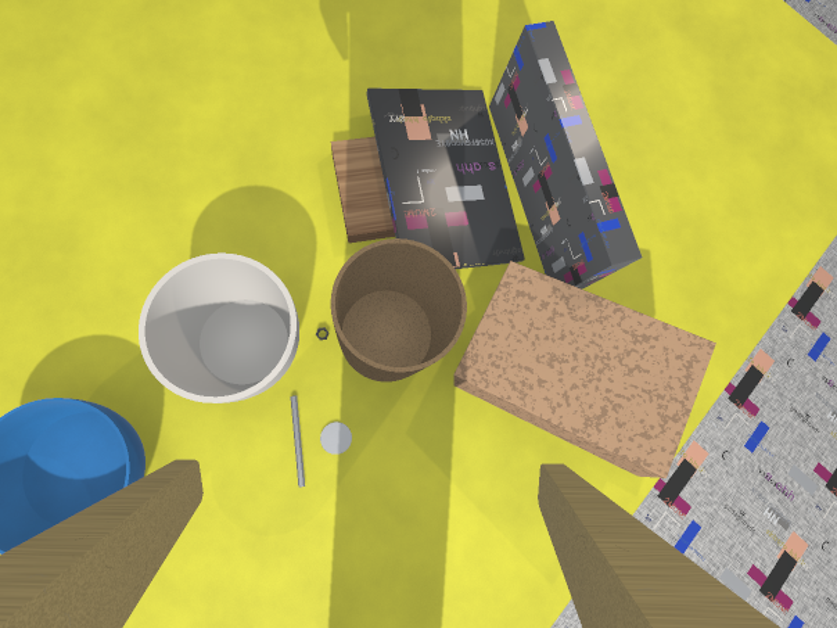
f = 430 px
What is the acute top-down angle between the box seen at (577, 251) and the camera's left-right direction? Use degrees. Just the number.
74
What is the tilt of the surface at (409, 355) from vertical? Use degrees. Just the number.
90
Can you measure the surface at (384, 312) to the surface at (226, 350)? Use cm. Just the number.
13.2
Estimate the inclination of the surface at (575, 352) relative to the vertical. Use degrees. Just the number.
75
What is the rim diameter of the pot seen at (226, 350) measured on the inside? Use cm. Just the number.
9.3
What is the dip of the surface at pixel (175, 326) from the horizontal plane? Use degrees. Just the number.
79
